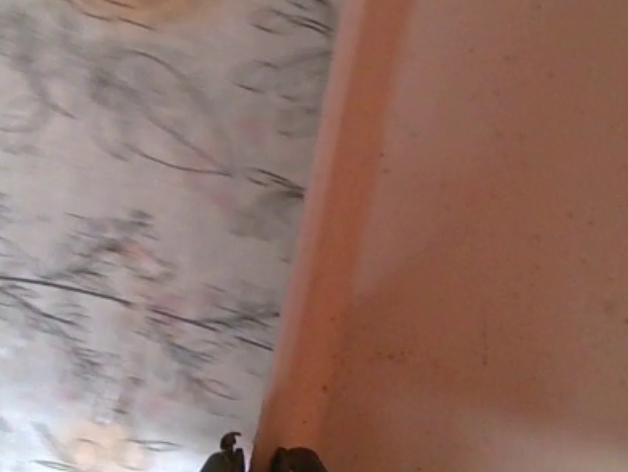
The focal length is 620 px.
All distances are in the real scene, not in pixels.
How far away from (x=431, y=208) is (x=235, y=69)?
0.036m

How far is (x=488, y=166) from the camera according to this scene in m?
0.095

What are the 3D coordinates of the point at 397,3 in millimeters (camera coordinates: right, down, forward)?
(12, -33, 93)

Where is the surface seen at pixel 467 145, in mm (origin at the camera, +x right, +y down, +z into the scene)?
(22, -13, 94)

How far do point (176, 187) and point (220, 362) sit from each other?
29 millimetres

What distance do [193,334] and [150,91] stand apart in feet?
0.130

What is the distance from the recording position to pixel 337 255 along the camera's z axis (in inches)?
3.79

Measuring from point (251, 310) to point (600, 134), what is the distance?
0.057 metres

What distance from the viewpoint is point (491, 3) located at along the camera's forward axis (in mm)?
93

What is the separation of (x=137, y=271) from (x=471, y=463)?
0.202 feet

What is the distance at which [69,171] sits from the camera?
0.100 meters

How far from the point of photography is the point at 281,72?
0.094 meters

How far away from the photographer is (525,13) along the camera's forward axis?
0.304ft

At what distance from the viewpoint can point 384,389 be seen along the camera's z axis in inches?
3.86

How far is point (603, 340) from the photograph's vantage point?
9.7cm

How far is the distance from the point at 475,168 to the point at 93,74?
0.200 feet

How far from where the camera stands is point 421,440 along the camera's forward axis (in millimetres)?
99

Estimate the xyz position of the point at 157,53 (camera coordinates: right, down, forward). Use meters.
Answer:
(-0.025, -0.029, 0.097)
